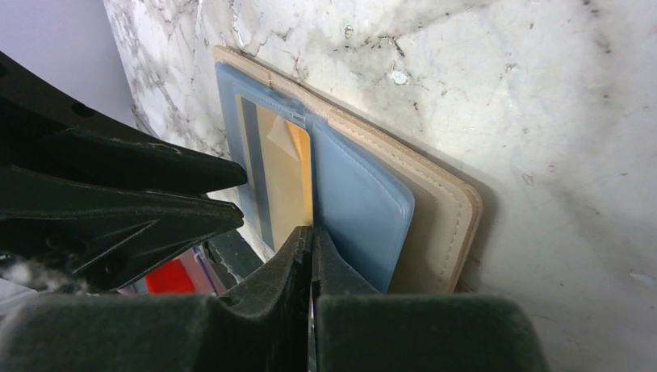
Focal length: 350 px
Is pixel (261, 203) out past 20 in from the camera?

no

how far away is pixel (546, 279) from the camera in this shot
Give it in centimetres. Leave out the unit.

7.6

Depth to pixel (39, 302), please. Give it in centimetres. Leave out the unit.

3.3

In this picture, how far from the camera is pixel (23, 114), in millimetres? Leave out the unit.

143

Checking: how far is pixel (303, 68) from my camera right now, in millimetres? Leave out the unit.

129

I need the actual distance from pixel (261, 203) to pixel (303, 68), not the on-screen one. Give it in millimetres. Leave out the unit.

83

